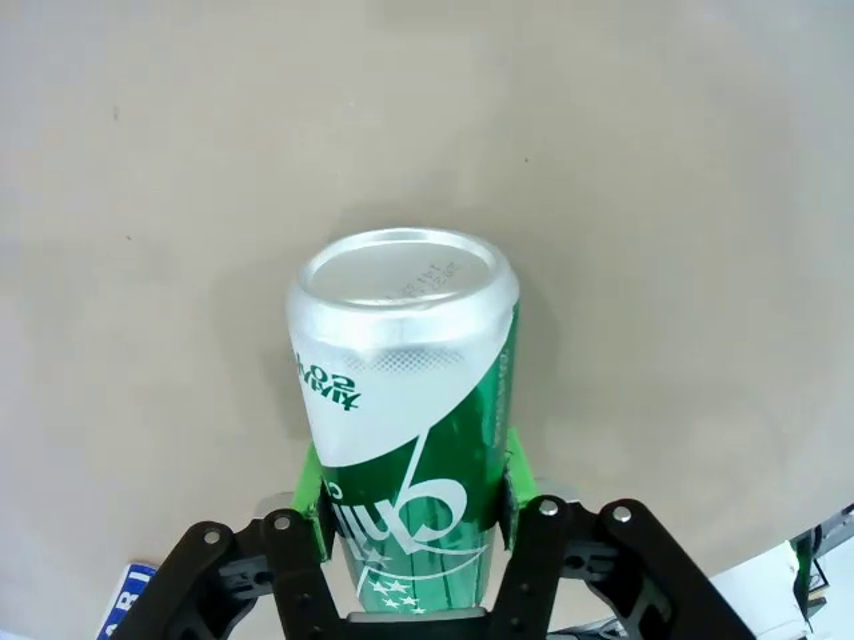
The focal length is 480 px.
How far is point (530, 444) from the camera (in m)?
0.172
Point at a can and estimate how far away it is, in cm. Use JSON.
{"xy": [402, 314], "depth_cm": 8.8}
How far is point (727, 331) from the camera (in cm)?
14.7
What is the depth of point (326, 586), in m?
0.081
